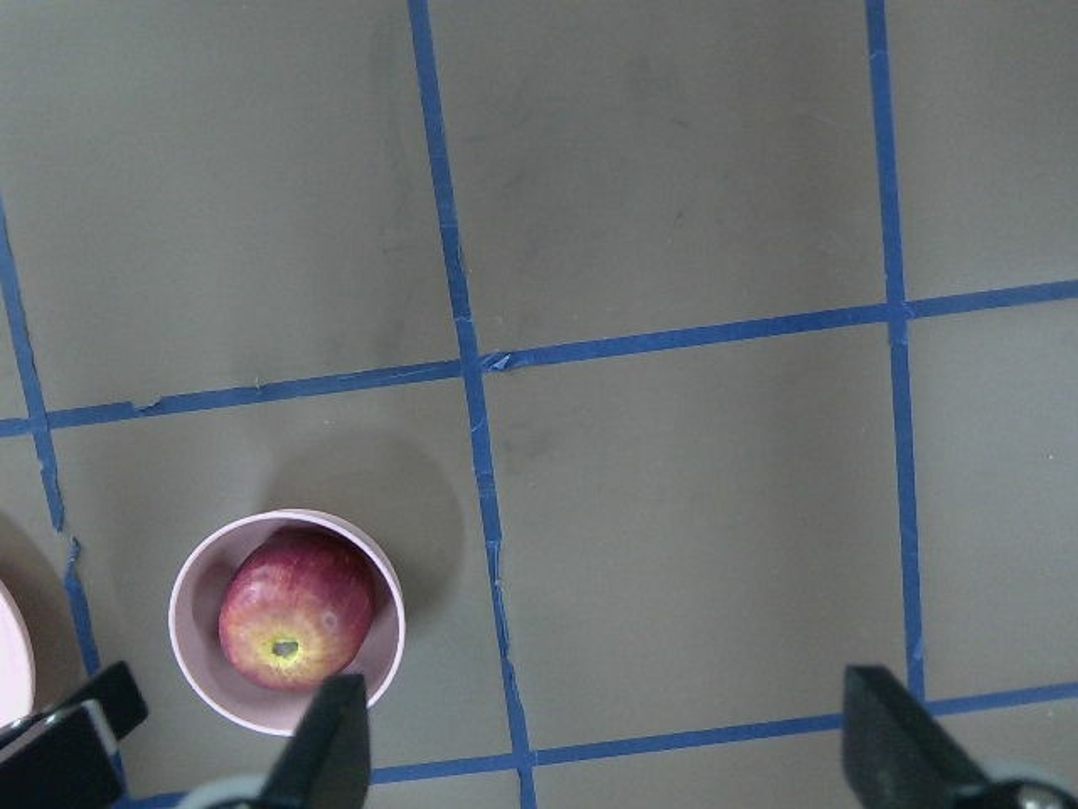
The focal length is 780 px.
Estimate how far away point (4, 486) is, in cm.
43.7
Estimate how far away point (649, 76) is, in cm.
40.5
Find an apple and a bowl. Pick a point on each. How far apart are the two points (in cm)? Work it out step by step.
Apple: at (297, 607), depth ≈ 37.8 cm
Bowl: at (253, 707), depth ≈ 41.1 cm
Offset in the image plane ≈ 7.0 cm
Depth offset = 41.1 - 37.8 = 3.3 cm
Total distance = sqrt(offset in the image plane^2 + depth offset^2) = sqrt(7.0^2 + 3.3^2) = 7.7 cm
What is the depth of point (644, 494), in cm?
43.8
